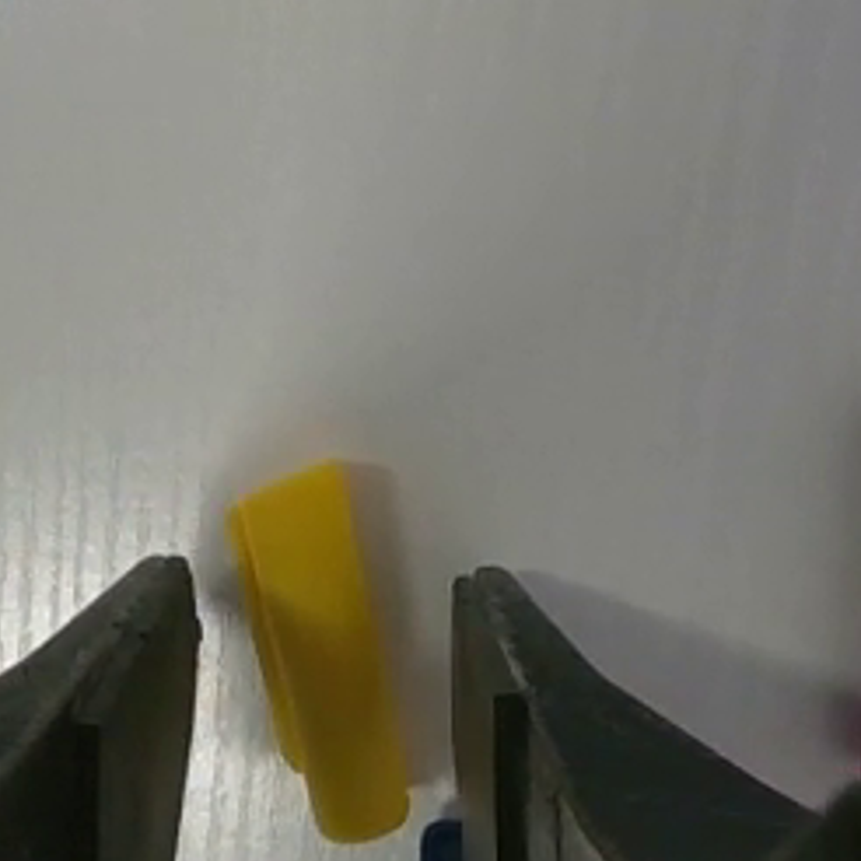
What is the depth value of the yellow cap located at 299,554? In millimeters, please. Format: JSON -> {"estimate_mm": 147}
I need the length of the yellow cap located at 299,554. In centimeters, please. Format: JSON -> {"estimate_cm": 4.2}
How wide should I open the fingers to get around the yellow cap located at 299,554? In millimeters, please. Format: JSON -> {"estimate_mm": 13}
